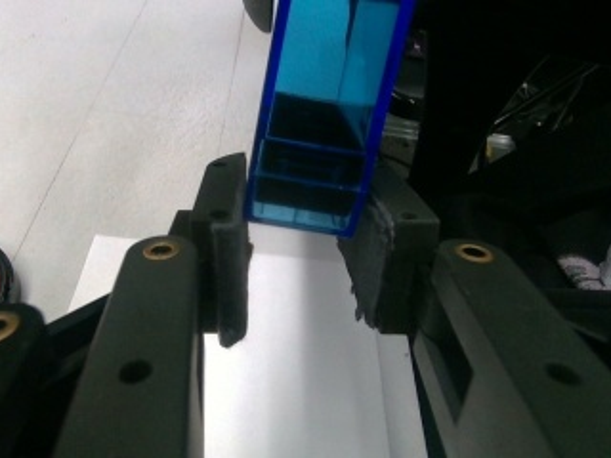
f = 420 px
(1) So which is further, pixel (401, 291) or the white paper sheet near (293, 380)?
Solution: the white paper sheet near (293, 380)
